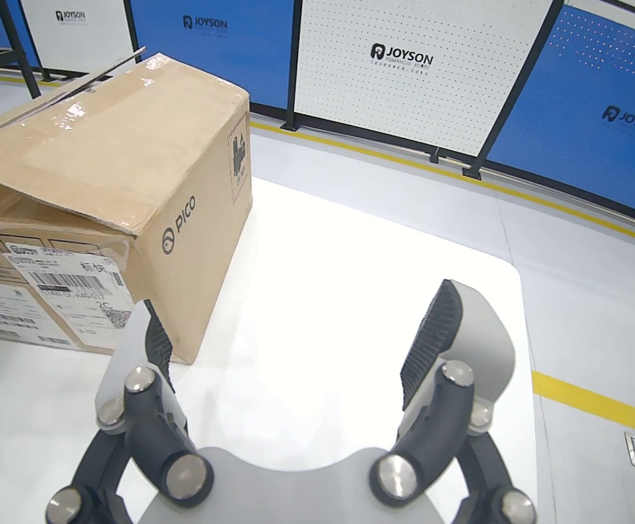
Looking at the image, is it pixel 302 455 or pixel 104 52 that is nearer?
pixel 302 455

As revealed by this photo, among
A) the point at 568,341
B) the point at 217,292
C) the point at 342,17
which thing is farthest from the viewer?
the point at 342,17

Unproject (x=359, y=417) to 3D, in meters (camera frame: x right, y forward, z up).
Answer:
(0.037, 0.262, -0.146)

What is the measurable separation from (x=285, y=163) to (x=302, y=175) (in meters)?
0.18

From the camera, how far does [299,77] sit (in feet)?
7.12

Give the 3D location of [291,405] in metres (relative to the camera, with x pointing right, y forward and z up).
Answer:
(-0.026, 0.261, -0.136)

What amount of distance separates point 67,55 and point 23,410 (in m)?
3.64

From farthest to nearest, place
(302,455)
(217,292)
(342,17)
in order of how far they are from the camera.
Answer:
(342,17)
(217,292)
(302,455)

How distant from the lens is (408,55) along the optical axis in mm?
1884

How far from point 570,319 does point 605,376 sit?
0.882 feet

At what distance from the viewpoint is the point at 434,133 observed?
7.037 feet

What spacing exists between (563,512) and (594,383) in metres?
0.56

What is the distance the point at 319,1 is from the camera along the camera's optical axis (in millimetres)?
1830

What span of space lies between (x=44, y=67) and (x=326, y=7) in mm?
2876

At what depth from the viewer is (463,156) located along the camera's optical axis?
85.97 inches

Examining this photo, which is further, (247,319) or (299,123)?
(299,123)

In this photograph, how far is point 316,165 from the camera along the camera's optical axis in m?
1.92

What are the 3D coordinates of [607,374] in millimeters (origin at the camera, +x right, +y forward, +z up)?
(1155, 1093, -450)

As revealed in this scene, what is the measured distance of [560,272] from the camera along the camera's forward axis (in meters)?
1.51

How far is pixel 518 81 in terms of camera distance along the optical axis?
70.14 inches

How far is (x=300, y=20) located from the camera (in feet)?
6.31

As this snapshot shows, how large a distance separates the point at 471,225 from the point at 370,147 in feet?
3.29

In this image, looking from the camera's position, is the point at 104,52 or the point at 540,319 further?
the point at 104,52
